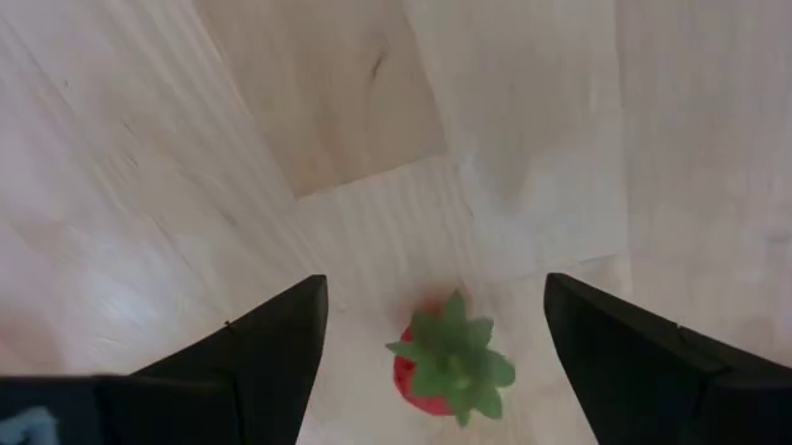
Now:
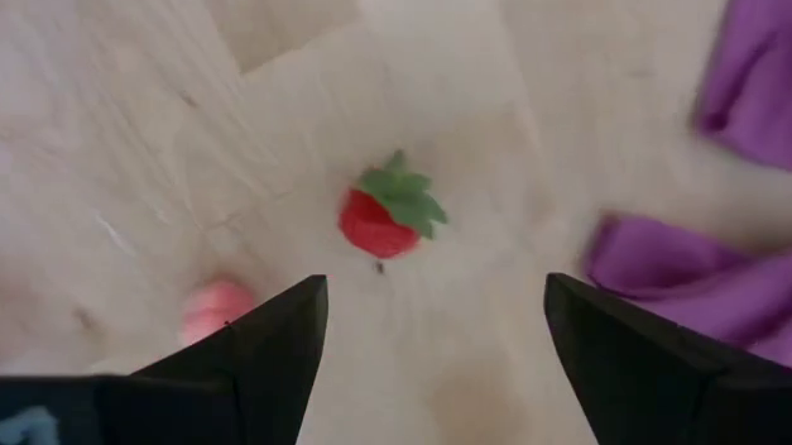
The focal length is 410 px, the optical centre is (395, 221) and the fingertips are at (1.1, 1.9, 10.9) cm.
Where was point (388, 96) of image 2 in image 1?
[469, 236]
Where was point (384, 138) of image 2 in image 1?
[450, 275]
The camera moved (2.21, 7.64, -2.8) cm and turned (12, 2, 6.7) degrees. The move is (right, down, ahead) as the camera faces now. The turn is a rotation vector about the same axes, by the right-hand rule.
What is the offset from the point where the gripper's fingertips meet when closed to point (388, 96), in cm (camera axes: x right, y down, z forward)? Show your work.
In image 1: (469, 236)
Lens distortion: small
With the camera's turn undone = (469, 236) rotated by (-12, -2, -6.7) degrees = (463, 315)
Parallax in y = 315 - 96 = 219 px
Pixels from centre = 315 - 221 = 94 px
Depth = (focal length * move down - pixels from centre * move ahead) / parallax = (410 * 7.64 - 94 * (-2.8)) / 219 = (3132.4 - (-263.2)) / 219 = 3395.6 / 219 = 15.5 cm
Right of the camera = (x - centre x) * depth / focal length = (388 - 395) * 15.5 / 410 = -0.3 cm
Down from the camera = (y - centre y) * depth / focal length = (96 - 221) * 15.5 / 410 = -4.7 cm
From the fingertips = (right, down, depth) - fingertips = (-0.3, -4.7, 15.5) - (1.1, 1.9, 10.9) = (-1.4, -6.6, 4.6) cm
Between the fingers? no
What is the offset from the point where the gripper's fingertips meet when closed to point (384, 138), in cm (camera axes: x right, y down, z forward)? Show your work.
In image 1: (450, 275)
Lens distortion: small
With the camera's turn undone = (450, 275) rotated by (-12, -2, -6.7) degrees = (449, 359)
Parallax in y = 359 - 138 = 221 px
Pixels from centre = 359 - 221 = 138 px
Depth = (focal length * move down - pixels from centre * move ahead) / parallax = (410 * 7.64 - 138 * (-2.8)) / 221 = (3132.4 - (-386.4)) / 221 = 3518.8 / 221 = 15.9 cm
Right of the camera = (x - centre x) * depth / focal length = (384 - 395) * 15.9 / 410 = -0.4 cm
Down from the camera = (y - centre y) * depth / focal length = (138 - 221) * 15.9 / 410 = -3.2 cm
From the fingertips = (right, down, depth) - fingertips = (-0.4, -3.2, 15.9) - (1.1, 1.9, 10.9) = (-1.5, -5.1, 5.0) cm
Between the fingers? no
